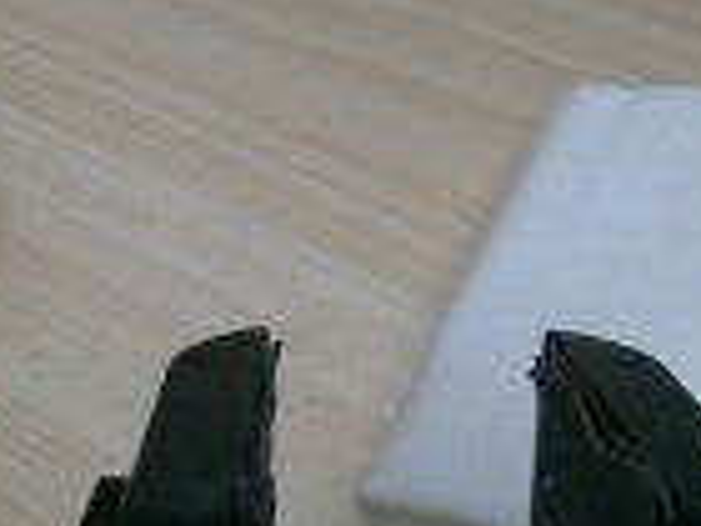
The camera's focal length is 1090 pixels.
For this image, determine the depth of the surface at (137, 192). Approximately 18.7 cm.
Checking: how far is the surface at (127, 27) from my camera right now? 21.3 cm.
Say the depth of the surface at (337, 273). Around 17.6 cm.
Can you see whether the surface at (583, 107) or the surface at (668, 393) is farther from the camera? The surface at (583, 107), by depth.
In this picture, how far from the camera is the surface at (363, 448)? I'd say 15.6 cm.
how far away is the surface at (127, 27) from the surface at (363, 448) Roughly 10.3 cm.
The surface at (388, 47) is how far from the camera? I'd estimate 20.9 cm.
How far off is the surface at (388, 47) from the surface at (668, 393)? Estimated: 13.3 cm.
